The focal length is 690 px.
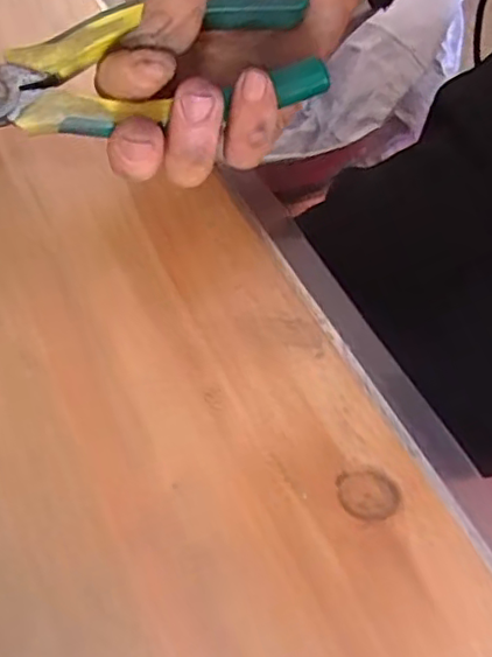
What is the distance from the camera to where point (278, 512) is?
24.9 centimetres

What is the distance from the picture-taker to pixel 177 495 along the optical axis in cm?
24.8

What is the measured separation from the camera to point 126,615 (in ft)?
0.768

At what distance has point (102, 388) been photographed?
0.261 meters

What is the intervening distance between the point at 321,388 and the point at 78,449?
0.091m

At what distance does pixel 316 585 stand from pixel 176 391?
7.8 centimetres

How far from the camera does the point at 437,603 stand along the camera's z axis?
243 mm

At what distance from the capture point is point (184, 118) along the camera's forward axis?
8.91 inches

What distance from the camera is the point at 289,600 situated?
0.788 ft

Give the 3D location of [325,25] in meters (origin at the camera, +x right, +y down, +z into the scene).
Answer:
(0.032, -0.119, 0.262)

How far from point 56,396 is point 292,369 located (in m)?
0.088

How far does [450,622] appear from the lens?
9.51 inches

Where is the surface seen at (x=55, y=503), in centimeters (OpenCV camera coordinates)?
(-6.6, 5.9, 24.3)

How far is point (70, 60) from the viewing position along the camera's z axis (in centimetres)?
23.6

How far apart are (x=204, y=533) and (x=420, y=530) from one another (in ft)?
0.236

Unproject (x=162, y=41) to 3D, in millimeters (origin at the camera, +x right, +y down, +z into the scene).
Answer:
(-27, -93, 213)

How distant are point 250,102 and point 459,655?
0.618 ft

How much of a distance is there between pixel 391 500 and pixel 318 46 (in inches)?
6.71
